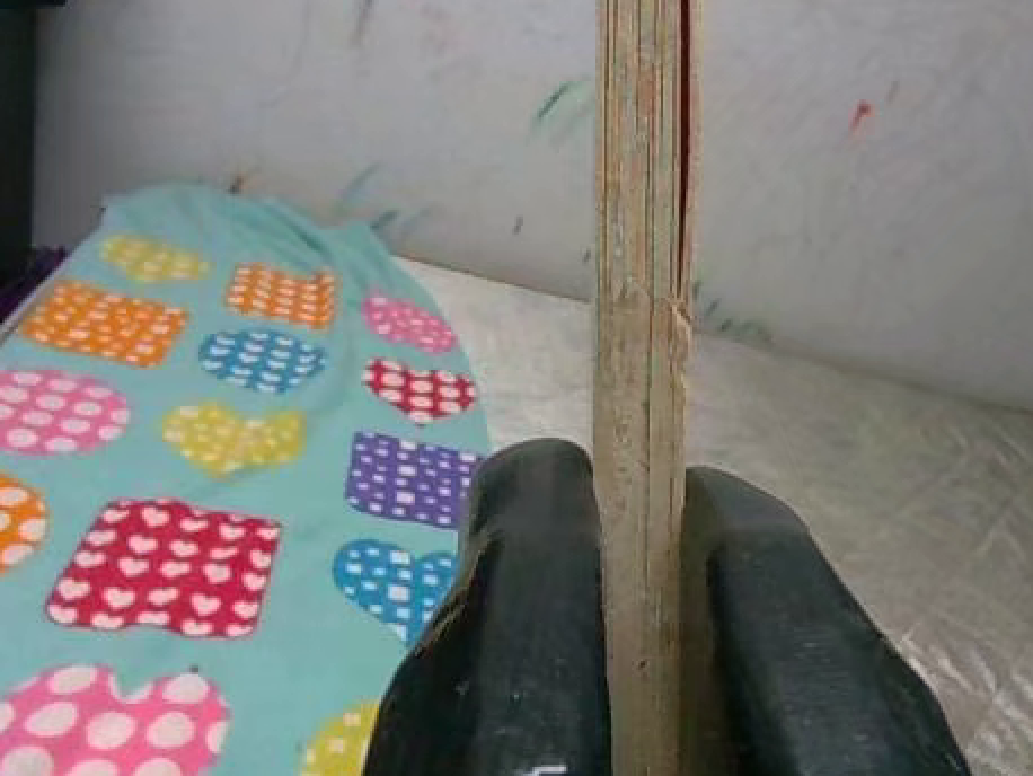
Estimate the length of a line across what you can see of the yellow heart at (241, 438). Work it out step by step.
Physical span ~ 11.8 cm
Edge pixels: (165, 438), (303, 438)
Apparent span = 303 - 165 = 138 px
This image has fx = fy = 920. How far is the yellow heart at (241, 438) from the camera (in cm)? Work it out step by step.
Depth = focal length * physical span / apparent span = 920 * 11.8 / 138 = 78.7 cm
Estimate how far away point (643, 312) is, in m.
0.093
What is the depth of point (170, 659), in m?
0.587
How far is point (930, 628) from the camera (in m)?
0.908
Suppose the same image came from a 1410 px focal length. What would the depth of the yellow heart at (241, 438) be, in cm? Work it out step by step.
Depth = focal length * physical span / apparent span = 1410 * 11.8 / 138 = 120.6 cm
